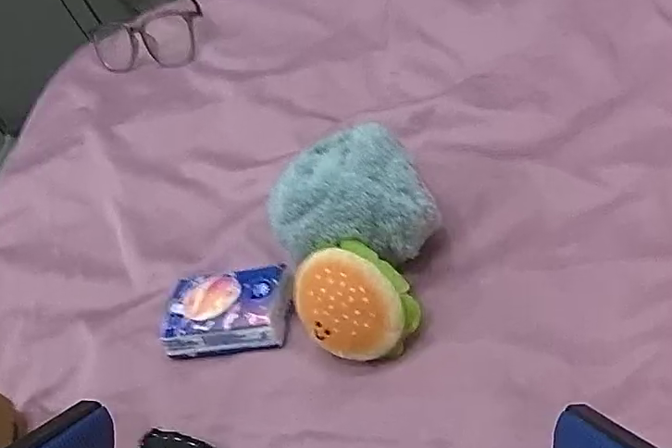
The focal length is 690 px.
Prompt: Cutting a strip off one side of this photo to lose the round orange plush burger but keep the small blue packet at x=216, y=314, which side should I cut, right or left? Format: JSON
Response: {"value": "right"}

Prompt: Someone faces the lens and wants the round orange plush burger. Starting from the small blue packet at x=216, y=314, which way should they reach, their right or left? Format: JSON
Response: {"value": "left"}

